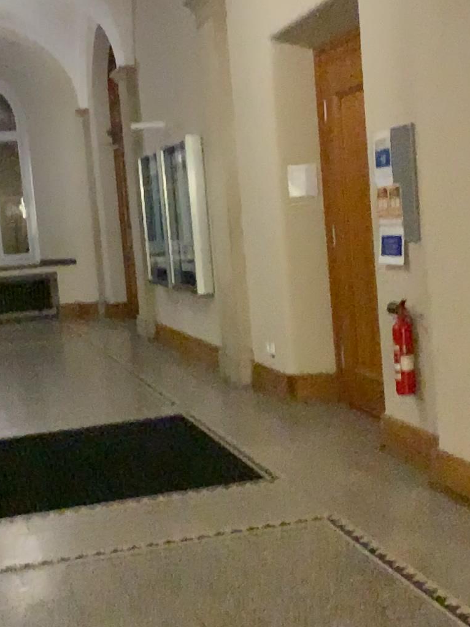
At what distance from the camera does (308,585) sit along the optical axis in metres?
3.75

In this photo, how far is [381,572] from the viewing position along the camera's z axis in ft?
12.6

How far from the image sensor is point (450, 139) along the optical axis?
4.48m

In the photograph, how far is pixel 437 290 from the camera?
4.73 m

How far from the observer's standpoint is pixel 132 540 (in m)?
4.41

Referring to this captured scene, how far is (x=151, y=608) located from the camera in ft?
11.9
